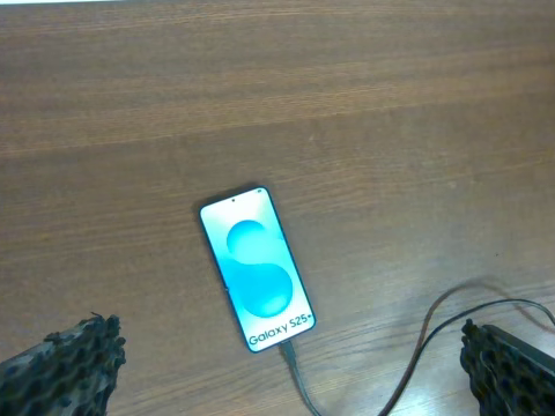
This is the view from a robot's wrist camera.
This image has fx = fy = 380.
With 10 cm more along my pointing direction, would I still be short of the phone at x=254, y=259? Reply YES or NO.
YES

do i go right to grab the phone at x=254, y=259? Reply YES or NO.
NO

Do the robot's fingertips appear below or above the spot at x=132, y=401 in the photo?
above

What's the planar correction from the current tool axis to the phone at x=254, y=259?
left: 4.6 cm, down: 14.4 cm

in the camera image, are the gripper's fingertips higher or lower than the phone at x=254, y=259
lower

